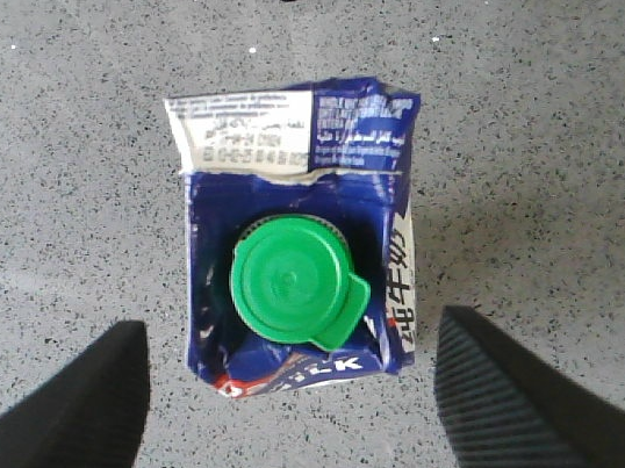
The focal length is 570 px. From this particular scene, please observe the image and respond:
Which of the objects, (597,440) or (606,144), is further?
(606,144)

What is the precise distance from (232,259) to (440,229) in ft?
0.69

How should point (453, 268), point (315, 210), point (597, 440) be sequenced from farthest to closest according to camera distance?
point (453, 268) > point (315, 210) > point (597, 440)

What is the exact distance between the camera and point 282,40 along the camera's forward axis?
1.218 ft

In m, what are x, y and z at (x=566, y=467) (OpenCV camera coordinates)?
(0.031, 0.028, 0.071)

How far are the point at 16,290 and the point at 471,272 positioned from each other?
274 mm

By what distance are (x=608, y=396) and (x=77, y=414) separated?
304 mm

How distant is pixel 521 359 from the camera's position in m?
0.09

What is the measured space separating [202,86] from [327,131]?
0.809 ft

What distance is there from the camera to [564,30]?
35.4 centimetres

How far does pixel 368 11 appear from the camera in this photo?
369mm

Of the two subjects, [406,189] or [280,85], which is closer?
[406,189]

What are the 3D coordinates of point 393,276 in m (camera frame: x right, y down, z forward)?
(0.029, 0.015, 0.204)

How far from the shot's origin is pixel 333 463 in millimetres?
315

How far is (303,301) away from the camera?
0.457 feet

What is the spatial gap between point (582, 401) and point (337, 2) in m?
0.34

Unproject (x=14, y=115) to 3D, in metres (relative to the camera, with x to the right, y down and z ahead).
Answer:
(-0.199, -0.079, 0.379)

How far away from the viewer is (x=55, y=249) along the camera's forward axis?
0.36 metres

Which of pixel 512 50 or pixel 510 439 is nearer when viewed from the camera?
pixel 510 439

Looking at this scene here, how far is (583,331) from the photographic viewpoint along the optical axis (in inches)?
12.51

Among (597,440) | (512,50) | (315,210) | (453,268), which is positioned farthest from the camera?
(512,50)

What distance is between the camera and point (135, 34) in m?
0.38

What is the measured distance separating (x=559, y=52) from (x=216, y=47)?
0.717 feet
